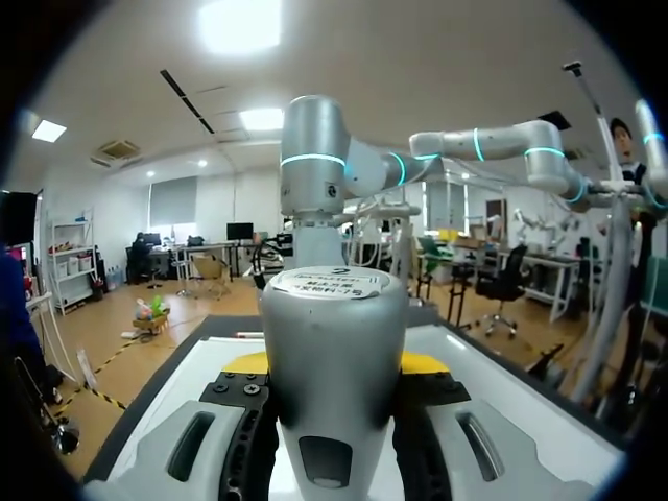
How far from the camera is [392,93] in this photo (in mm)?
2049

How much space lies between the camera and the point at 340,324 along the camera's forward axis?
0.06 m

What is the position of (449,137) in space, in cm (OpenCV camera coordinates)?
(32.3, -35.6, 52.1)

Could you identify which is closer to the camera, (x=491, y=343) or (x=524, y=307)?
(x=491, y=343)

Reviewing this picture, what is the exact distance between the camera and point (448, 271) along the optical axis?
384.0 cm

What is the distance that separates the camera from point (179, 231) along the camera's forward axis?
4131mm

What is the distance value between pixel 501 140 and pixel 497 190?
543.1 centimetres

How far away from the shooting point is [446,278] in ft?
12.60

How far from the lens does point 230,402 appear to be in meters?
0.06

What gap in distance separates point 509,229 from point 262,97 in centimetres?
556.7

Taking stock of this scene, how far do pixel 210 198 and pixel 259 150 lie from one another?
69.36 inches

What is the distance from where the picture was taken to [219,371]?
12.52 inches

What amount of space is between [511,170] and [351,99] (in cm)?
405.4

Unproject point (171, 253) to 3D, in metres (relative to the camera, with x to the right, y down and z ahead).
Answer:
(-3.645, -0.115, 3.800)

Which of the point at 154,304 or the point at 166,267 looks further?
the point at 166,267

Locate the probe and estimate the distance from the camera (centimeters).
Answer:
[332, 356], 6.1 centimeters

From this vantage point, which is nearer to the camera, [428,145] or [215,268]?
[428,145]

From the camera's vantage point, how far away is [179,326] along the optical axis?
6.479ft
